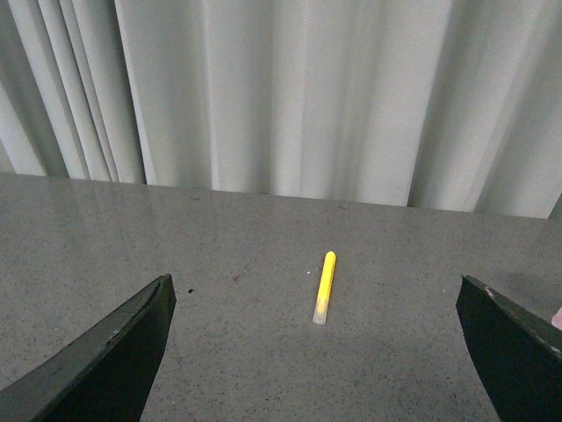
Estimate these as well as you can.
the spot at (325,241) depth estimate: 22.7 in
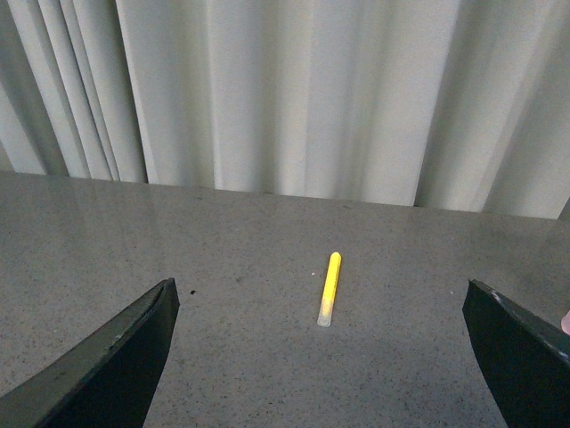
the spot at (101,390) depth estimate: 2.6 in
